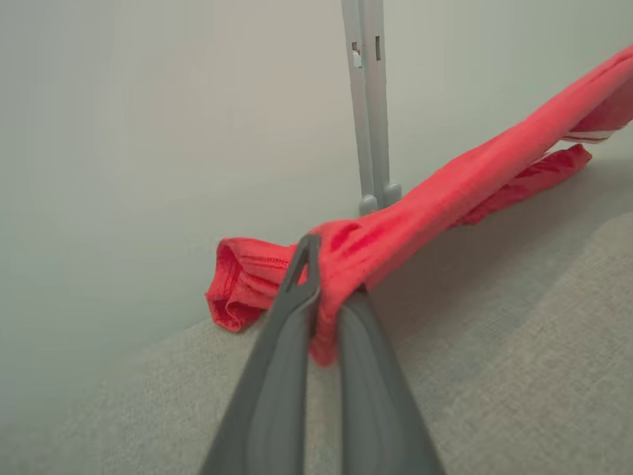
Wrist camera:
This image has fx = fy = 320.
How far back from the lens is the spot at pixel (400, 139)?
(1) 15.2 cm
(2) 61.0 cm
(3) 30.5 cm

2

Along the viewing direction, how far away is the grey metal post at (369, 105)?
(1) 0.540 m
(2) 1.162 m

1

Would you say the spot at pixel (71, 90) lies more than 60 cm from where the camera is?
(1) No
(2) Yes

1

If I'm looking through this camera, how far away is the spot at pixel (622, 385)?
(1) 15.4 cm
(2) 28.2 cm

1

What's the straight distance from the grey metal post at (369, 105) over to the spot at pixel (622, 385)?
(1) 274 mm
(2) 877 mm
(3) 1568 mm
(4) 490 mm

4

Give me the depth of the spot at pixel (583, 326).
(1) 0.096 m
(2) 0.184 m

2

